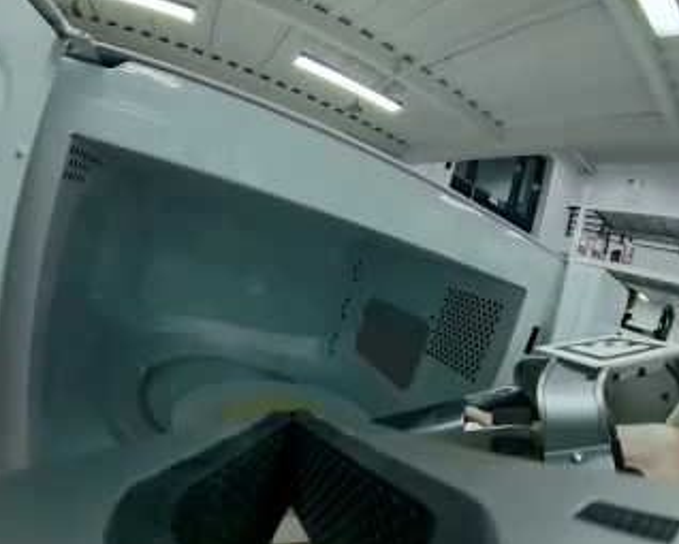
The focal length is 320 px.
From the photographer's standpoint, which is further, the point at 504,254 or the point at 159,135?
the point at 504,254

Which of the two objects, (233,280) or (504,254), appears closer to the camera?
(504,254)

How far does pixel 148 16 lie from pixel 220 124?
13.688ft

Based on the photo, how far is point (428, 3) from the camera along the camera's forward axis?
78.95 inches

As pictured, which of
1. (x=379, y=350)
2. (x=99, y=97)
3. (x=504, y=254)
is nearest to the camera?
(x=99, y=97)

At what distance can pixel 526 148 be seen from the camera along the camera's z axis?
3412 millimetres

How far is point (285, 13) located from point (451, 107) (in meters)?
2.028

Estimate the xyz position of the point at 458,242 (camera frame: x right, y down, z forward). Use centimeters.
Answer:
(7.0, -1.7, 18.7)

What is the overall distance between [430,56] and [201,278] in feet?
10.858

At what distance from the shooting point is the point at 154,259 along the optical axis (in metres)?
0.335

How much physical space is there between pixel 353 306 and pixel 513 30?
2.806 m

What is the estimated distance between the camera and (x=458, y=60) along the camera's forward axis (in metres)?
2.640

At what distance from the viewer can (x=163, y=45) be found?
312.8 centimetres

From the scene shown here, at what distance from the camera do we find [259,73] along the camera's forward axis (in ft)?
12.381

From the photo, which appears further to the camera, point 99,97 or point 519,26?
point 519,26

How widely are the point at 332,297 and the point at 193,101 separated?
0.357m

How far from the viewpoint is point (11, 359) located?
91mm

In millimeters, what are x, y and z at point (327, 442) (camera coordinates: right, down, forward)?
(-2, 48, 85)

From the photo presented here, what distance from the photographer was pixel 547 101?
2.767 meters

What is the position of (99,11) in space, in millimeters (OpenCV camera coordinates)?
(-2600, -2963, 2372)

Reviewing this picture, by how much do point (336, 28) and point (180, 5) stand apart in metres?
1.388

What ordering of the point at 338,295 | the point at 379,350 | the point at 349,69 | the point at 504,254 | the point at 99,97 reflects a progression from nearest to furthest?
the point at 99,97 → the point at 504,254 → the point at 379,350 → the point at 338,295 → the point at 349,69

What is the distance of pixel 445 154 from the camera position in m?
4.174
